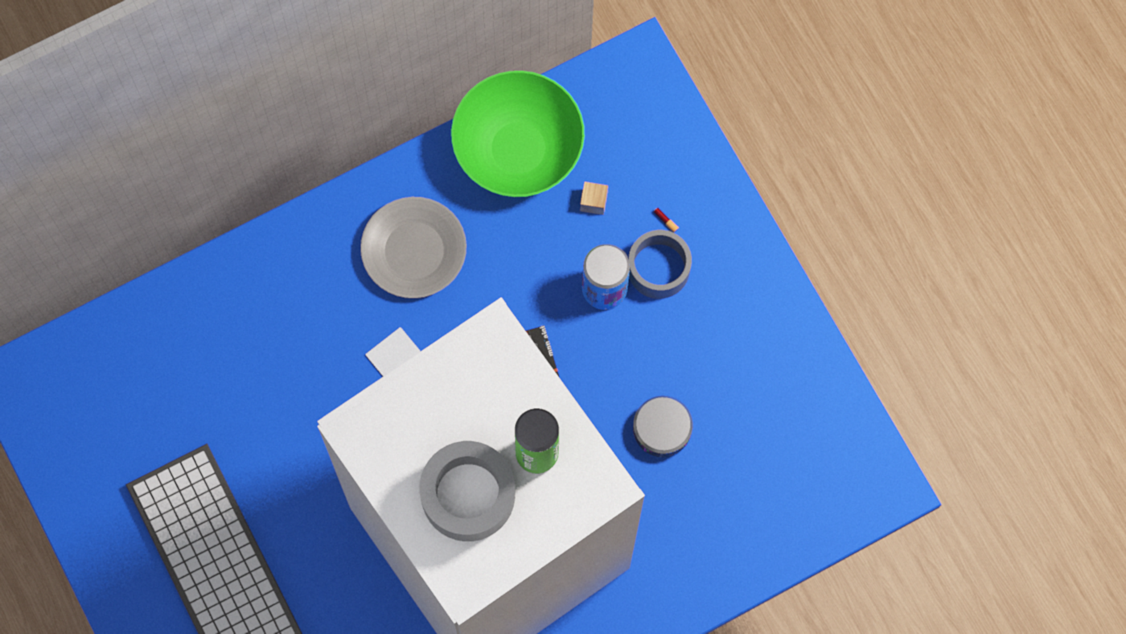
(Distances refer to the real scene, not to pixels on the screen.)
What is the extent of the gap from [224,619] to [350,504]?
0.24 m

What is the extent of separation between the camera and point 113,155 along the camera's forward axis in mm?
3720

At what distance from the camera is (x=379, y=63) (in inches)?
154.53

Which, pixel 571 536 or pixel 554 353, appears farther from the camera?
pixel 554 353

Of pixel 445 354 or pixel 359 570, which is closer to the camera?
pixel 445 354

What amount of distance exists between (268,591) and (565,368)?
0.53 metres

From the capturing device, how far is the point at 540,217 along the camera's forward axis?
3.67 meters

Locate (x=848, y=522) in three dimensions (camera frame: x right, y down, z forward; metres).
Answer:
(0.410, 0.294, 3.551)

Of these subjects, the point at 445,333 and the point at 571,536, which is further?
the point at 445,333

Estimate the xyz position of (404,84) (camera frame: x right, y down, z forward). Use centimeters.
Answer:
(-26.1, -38.1, 406.7)

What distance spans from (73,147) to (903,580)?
1611 millimetres

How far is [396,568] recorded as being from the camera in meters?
3.40

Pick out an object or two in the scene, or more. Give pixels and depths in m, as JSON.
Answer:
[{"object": "battery", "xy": [666, 220], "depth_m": 3.657}, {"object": "can", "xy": [536, 440], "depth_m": 2.893}]

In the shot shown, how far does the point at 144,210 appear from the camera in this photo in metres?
3.99

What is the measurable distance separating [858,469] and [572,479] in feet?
2.27

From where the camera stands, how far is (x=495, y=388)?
304.6 centimetres

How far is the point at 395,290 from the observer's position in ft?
11.87

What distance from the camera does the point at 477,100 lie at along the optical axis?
3669 mm
